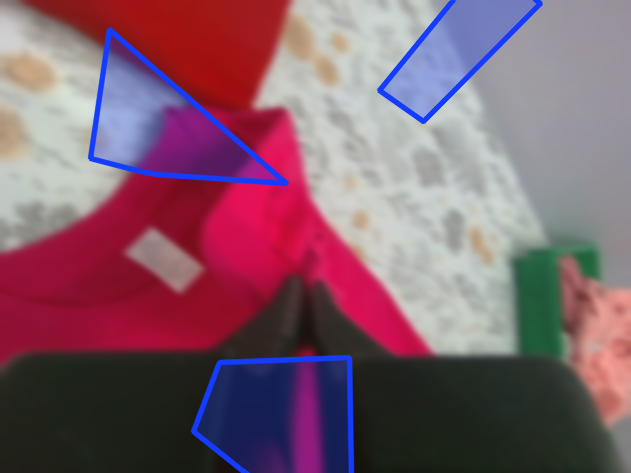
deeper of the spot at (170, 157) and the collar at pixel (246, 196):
the spot at (170, 157)
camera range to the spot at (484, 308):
21 inches
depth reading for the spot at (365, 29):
16 inches
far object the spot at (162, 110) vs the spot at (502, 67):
the spot at (502, 67)
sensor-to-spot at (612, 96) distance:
20 inches
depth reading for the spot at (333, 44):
14 inches
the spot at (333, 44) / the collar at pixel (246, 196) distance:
10 inches
